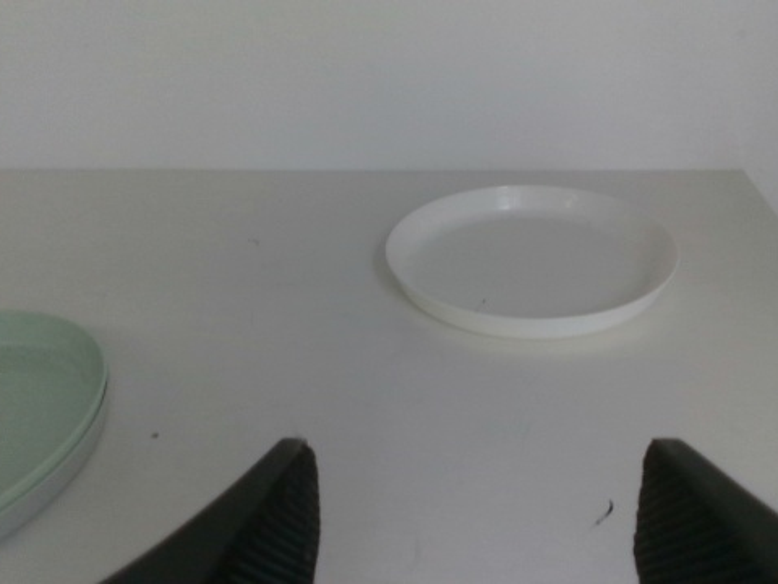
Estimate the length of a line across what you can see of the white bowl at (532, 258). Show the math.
Physical size ≈ 17.9 cm
Edge pixels: (388, 261), (676, 261)
Apparent size = 676 − 388 = 288 px
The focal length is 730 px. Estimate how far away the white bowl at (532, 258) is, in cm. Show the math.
Depth = focal length × physical size ÷ apparent size = 730 × 17.9 ÷ 288 = 45.4 cm
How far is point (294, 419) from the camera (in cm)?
36.0
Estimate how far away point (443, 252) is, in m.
0.498
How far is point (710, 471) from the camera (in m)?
0.103
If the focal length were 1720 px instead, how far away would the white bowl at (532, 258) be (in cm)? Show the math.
Depth = focal length × physical size ÷ apparent size = 1720 × 17.9 ÷ 288 = 106.9 cm
